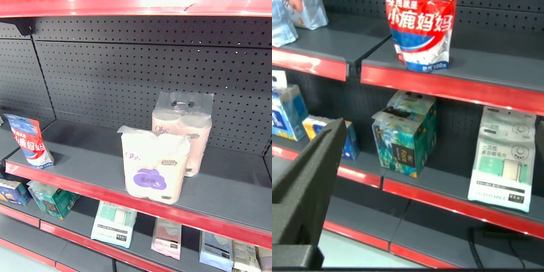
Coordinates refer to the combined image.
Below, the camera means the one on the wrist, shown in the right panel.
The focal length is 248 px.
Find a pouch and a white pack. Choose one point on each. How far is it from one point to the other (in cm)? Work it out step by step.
Pouch: pixel (418, 34), depth ≈ 45.6 cm
White pack: pixel (504, 158), depth ≈ 71.7 cm
Offset in the image plane ≈ 34.5 cm
Depth offset = 71.7 - 45.6 = 26.1 cm
Total distance = √(offset in the image plane² + depth offset²) = √(34.5² + 26.1²) = 43.3 cm
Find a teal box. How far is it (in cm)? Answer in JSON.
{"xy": [404, 133], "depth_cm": 65.8}
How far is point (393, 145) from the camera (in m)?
0.701
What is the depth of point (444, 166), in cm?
80.2
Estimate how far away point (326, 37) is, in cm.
61.1
